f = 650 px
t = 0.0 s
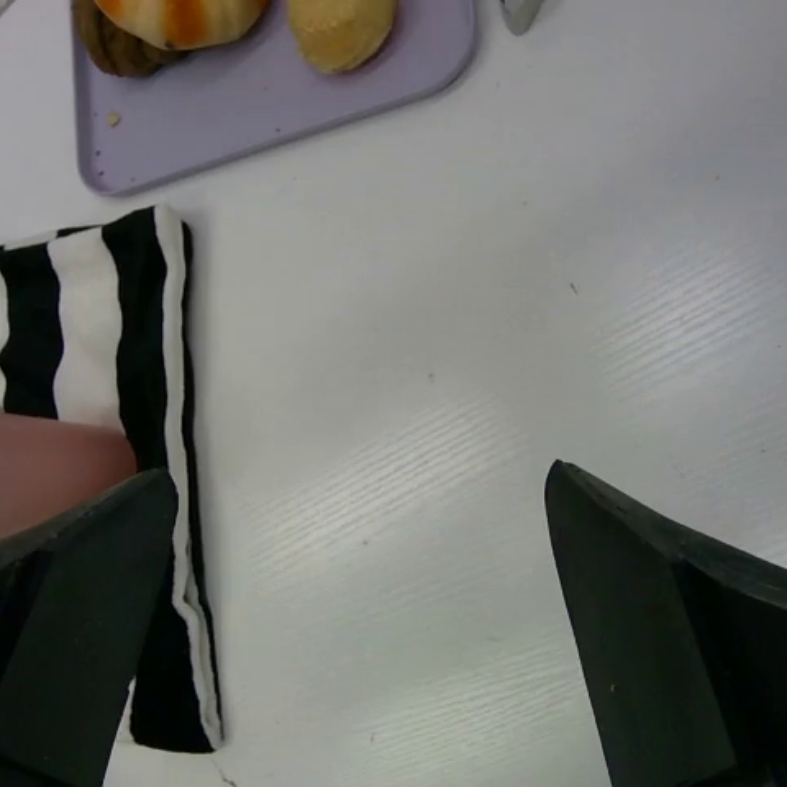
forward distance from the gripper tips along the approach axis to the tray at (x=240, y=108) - 342 millimeters.
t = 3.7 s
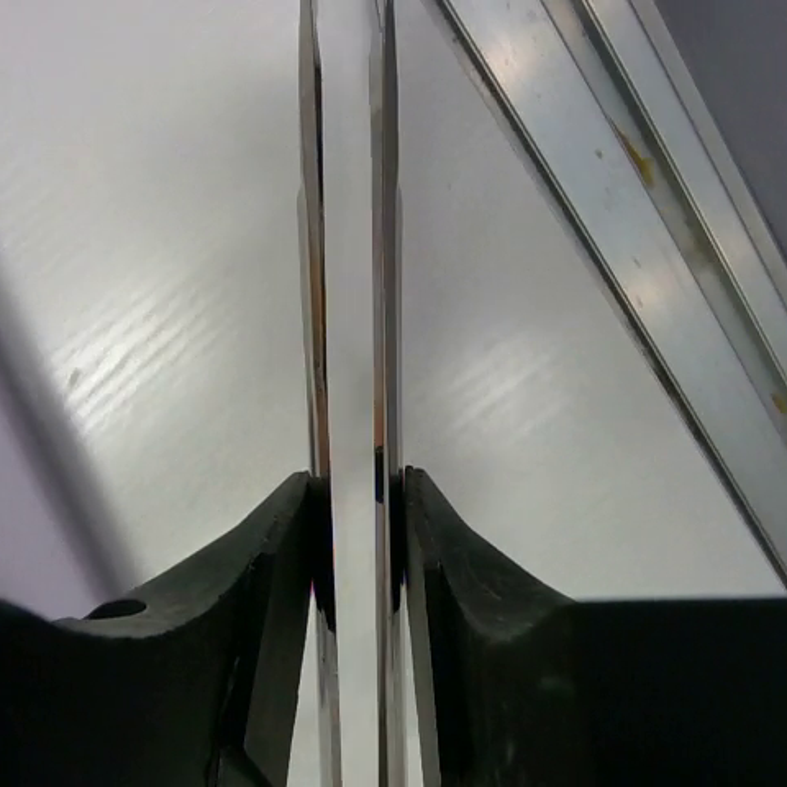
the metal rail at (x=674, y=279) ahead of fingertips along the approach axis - 61 millimeters.
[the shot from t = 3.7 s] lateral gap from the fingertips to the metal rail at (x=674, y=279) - Right 88 millimeters.
